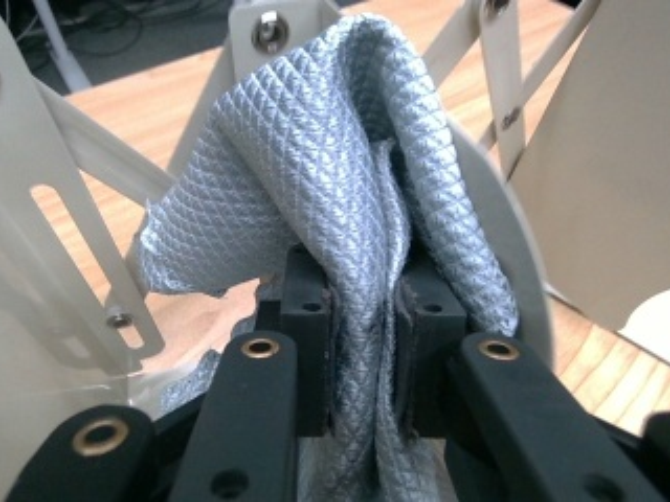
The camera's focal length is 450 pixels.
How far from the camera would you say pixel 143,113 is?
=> Maybe 32.0 centimetres.
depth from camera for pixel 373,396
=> Approximately 8.5 centimetres.
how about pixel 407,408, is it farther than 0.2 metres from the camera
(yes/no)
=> No.
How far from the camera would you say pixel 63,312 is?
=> 15.1 centimetres.
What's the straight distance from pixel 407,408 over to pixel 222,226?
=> Straight line: 5.5 centimetres.
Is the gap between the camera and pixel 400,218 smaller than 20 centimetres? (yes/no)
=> Yes.
